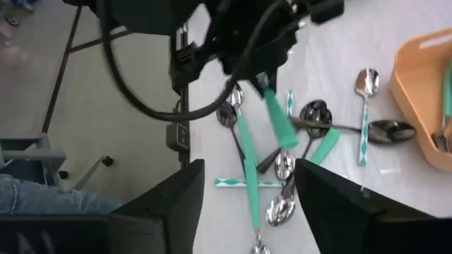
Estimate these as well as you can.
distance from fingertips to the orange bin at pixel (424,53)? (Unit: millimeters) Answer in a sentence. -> The separation between the fingertips and the orange bin at pixel (424,53) measures 437 mm.
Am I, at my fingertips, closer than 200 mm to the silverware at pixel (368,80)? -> no
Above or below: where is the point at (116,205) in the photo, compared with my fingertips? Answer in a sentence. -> The point at (116,205) appears below the fingertips in the photo.
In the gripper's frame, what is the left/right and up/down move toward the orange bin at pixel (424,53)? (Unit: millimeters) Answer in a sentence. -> The in-plane displacement from the gripper axis to the orange bin at pixel (424,53) amounts to 316 mm to the right and 39 mm up.
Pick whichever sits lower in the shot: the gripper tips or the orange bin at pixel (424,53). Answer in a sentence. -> In the shot, the gripper tips appear lower than the orange bin at pixel (424,53).
